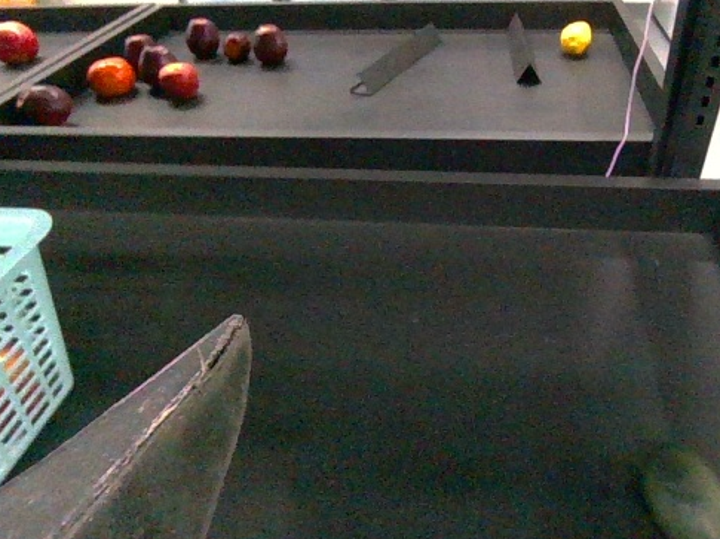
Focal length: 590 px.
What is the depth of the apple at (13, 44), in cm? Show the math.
True size ~ 10.1 cm
Edge pixels: (13, 21), (13, 64)
Size in pixels = 64 - 21 = 43 px
Depth = focal length * true size / size in pixels = 590 * 10.1 / 43 = 138.6 cm
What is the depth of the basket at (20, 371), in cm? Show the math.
True size ~ 21.2 cm
Edge pixels: (20, 210), (20, 456)
Size in pixels = 456 - 210 = 246 px
Depth = focal length * true size / size in pixels = 590 * 21.2 / 246 = 50.8 cm
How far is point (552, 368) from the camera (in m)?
0.59
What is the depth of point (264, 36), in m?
1.31
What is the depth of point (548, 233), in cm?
78.7
